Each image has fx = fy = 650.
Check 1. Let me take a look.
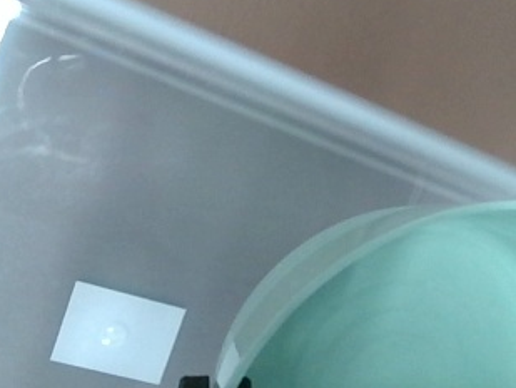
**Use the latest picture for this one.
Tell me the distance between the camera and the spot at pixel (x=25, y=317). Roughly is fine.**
10 inches

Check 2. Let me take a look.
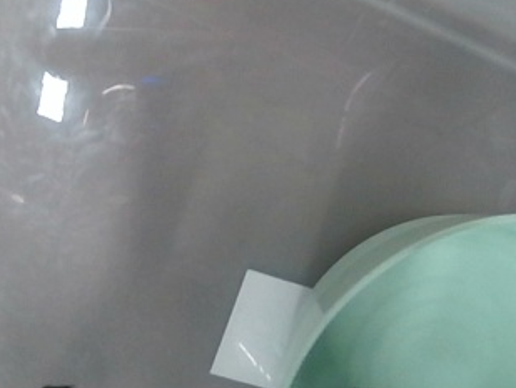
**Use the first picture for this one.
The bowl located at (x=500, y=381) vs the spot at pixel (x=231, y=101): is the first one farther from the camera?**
Nope

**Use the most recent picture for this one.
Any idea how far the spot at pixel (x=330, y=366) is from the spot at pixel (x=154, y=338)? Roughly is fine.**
2 inches

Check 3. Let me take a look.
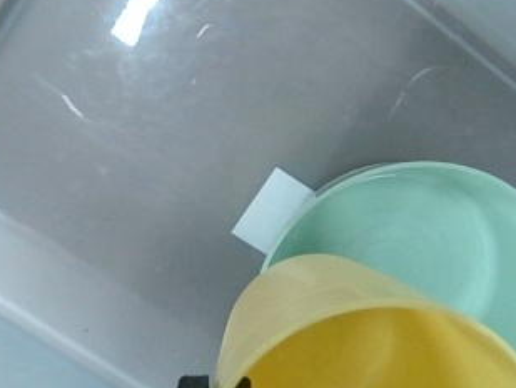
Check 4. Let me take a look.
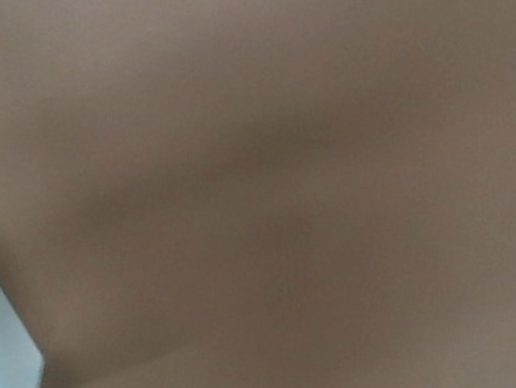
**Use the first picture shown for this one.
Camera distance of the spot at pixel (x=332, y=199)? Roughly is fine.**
11 inches

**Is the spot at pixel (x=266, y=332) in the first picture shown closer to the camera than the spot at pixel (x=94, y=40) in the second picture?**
Yep

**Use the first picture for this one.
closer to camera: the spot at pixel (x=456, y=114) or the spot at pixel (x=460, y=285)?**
The spot at pixel (x=460, y=285)

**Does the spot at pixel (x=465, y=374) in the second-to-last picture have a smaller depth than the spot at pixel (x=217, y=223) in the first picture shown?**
Yep

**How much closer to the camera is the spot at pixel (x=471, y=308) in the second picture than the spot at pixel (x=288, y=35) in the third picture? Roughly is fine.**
2 inches

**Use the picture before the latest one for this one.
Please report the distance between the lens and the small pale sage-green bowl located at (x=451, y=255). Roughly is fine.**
11 inches

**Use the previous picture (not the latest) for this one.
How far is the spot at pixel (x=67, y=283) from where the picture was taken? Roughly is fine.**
11 inches

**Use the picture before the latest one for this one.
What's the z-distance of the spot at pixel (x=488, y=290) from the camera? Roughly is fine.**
11 inches

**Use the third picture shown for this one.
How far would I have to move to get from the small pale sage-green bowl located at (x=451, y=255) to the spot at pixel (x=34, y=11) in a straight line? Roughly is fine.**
8 inches

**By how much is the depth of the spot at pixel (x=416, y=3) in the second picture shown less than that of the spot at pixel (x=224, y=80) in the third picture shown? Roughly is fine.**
3 inches

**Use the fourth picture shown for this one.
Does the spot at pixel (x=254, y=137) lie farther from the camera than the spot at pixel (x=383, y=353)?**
Nope

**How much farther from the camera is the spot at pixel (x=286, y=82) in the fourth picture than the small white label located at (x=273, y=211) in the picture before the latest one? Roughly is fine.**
8 inches

